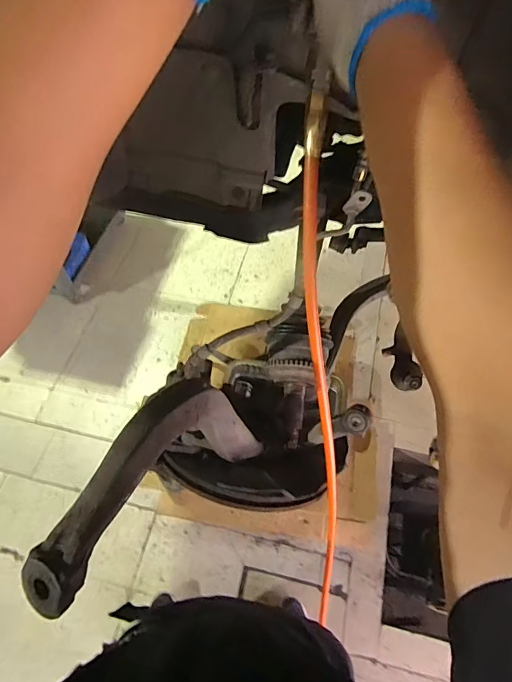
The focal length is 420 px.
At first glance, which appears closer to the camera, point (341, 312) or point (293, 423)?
point (293, 423)

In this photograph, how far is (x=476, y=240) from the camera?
0.233 meters

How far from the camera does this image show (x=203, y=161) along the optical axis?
592 millimetres

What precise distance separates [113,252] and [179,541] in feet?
4.096

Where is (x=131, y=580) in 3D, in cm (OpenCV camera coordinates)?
(-39.3, 75.5, 132.1)

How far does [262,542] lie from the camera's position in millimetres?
1371

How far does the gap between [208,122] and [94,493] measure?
454 mm

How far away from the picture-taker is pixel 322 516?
1390mm

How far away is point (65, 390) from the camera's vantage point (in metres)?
1.667

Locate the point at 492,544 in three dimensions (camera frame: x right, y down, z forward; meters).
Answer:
(0.117, 0.101, 0.208)

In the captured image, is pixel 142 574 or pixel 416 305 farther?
pixel 142 574

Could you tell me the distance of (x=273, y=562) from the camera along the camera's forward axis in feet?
4.393

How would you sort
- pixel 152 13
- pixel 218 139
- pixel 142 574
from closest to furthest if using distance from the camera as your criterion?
pixel 152 13, pixel 218 139, pixel 142 574

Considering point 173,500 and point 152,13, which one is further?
point 173,500

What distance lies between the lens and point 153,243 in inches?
77.53

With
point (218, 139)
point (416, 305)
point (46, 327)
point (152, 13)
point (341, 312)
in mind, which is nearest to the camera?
point (152, 13)

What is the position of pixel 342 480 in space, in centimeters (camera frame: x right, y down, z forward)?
(29.4, 47.6, 142.9)

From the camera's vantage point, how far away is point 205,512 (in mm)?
1408

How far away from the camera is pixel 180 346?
1.778 m

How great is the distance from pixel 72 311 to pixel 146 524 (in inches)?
37.58

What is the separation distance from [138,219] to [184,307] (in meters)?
0.496

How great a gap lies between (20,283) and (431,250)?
0.707 feet

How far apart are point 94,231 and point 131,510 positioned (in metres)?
1.160
